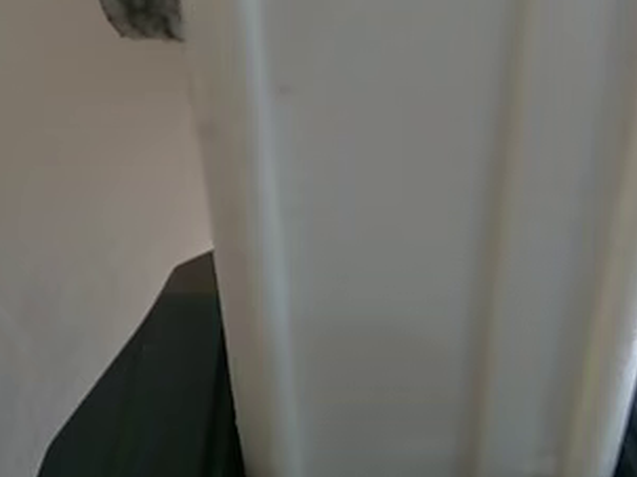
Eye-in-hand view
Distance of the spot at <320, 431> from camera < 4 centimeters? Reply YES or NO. NO
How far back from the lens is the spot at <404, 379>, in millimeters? roughly 59 millimeters
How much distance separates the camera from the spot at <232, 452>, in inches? roughly 2.5 inches
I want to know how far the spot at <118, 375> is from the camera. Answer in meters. roughly 0.067 meters
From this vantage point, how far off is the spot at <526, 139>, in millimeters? roughly 55 millimeters
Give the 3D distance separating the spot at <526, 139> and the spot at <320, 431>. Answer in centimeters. roughly 2.6 centimeters
